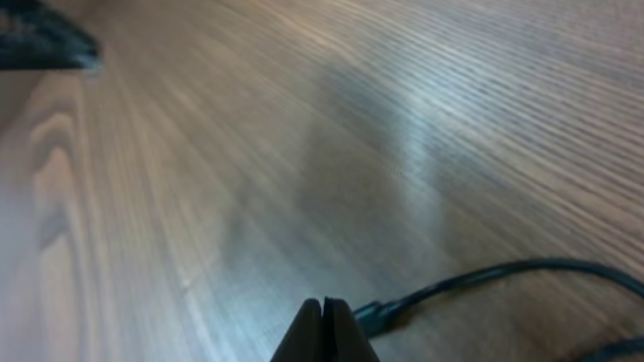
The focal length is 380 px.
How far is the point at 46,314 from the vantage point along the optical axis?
0.279m

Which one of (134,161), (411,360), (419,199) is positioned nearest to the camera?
(411,360)

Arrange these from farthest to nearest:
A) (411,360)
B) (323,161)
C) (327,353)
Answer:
(323,161) > (411,360) > (327,353)

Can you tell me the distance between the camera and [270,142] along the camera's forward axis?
216 mm

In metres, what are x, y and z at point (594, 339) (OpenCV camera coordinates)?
(0.079, 0.046, 0.109)

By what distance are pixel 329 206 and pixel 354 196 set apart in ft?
0.045

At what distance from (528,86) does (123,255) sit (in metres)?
0.253

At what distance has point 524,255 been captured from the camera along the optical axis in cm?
12.6

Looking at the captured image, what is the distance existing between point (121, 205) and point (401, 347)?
0.229m

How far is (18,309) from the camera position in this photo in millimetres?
306

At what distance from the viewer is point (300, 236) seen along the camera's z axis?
180 millimetres

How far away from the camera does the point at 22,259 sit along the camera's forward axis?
33.5 centimetres

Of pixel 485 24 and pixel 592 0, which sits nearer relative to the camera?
pixel 592 0

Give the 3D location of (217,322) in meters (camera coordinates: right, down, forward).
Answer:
(-0.051, 0.070, 0.187)

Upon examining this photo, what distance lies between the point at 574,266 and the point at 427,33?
12.3cm

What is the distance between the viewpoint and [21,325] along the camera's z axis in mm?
293

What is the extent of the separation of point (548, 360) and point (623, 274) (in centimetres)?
3.4

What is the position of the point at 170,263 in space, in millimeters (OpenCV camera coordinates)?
(-89, 48, 224)

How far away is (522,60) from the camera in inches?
6.01

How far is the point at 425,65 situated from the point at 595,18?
67 millimetres

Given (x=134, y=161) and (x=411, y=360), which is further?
(x=134, y=161)

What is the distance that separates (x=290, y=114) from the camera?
0.216 m

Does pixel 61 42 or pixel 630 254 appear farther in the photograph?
pixel 61 42
